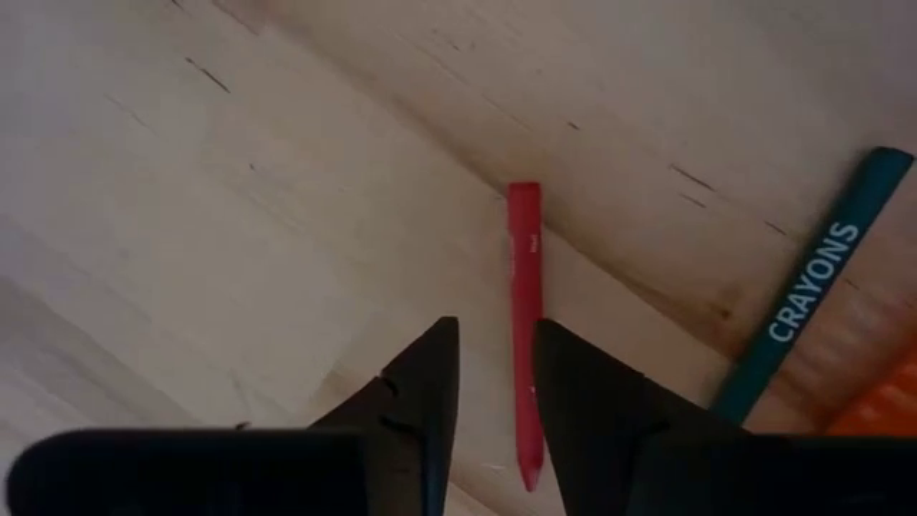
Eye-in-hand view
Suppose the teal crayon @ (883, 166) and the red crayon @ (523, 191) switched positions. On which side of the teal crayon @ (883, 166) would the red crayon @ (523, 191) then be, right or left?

Right

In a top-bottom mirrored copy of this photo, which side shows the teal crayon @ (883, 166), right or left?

Right

